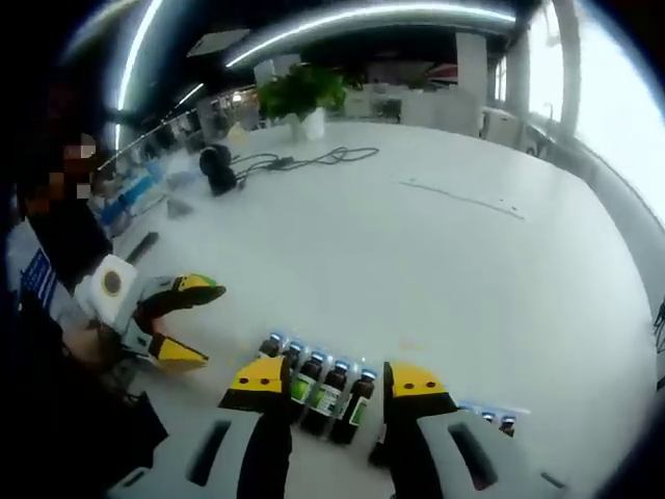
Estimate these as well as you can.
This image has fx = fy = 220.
* **larger camera distance the white table at (416,260) or the potted plant at (301,100):** potted plant
* **larger camera distance the spot at pixel (276,255) or the spot at pixel (266,400):** spot at pixel (276,255)
* **larger camera distance the spot at pixel (475,288) or the spot at pixel (233,239):** spot at pixel (233,239)
* **larger camera distance the spot at pixel (500,146) or the spot at pixel (186,135):** spot at pixel (186,135)
* **the spot at pixel (382,135) camera depth (inches):** 28.4
* **measured distance the potted plant at (301,100) to the white table at (416,260) (inches):** 27.3
